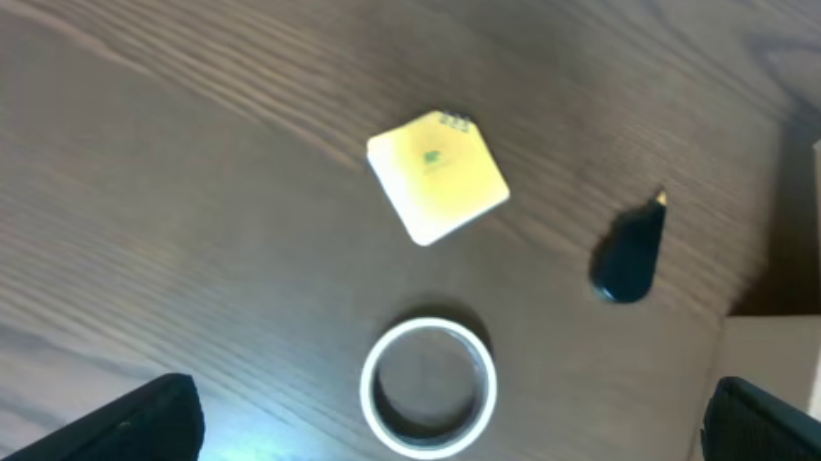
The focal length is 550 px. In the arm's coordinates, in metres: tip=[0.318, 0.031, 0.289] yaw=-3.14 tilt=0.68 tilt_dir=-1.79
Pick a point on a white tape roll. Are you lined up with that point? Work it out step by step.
White tape roll: pixel (423, 448)
Going straight down, the gripper lands at: (371, 345)
Gap right in the image ≈ 0.036 m
Gap up in the image ≈ -0.066 m
Image right, in the arm's axes = (cos(yaw), sin(yaw)) = (cos(-3.14), sin(-3.14)) = (-1.000, -0.002)
Image up, in the arm's axes = (-sin(yaw), cos(yaw)) = (0.002, -1.000)
Move = gap right * image right + gap up * image up = 0.036 * (-1.000, -0.002) + (-0.066) * (0.002, -1.000) = (-0.036, 0.066) m
Target = tip + move = (0.318, 0.031) + (-0.036, 0.066) = (0.282, 0.097) m
Distance to move = sqrt((-0.036)^2 + 0.066^2) = 0.075 m
Lined up (within 0.02 m)? 0.075 >= 0.02, so no
